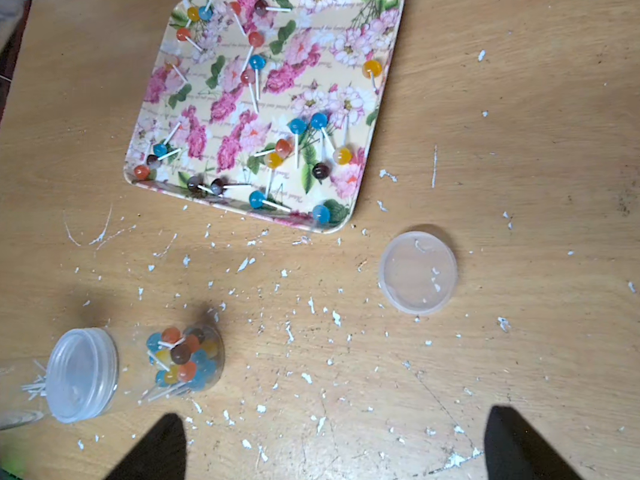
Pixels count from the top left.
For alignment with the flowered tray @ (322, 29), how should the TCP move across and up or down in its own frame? To center the flowered tray @ (322, 29) on the tool axis, the gripper moves 0.009 m left and 0.056 m up.
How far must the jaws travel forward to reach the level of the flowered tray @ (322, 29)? Moving straight along its axis, the tool tip reaches the level of the flowered tray @ (322, 29) after 0.348 m.
